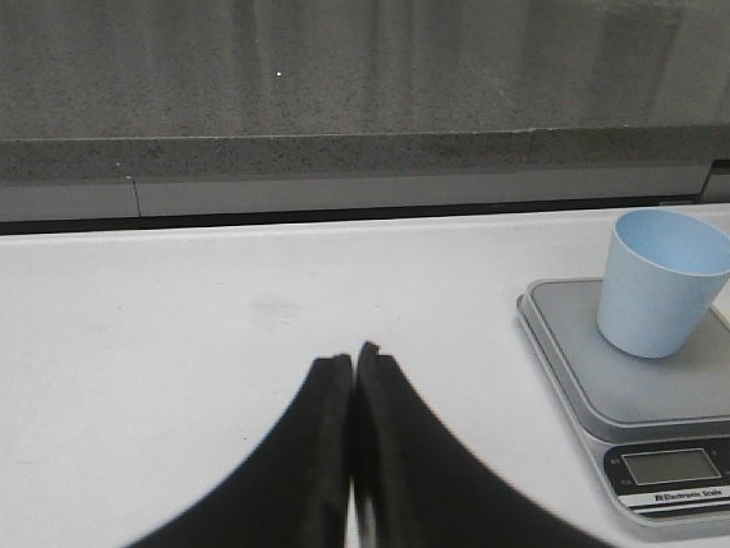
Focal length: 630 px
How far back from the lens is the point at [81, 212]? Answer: 588 mm
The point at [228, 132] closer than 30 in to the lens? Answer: Yes
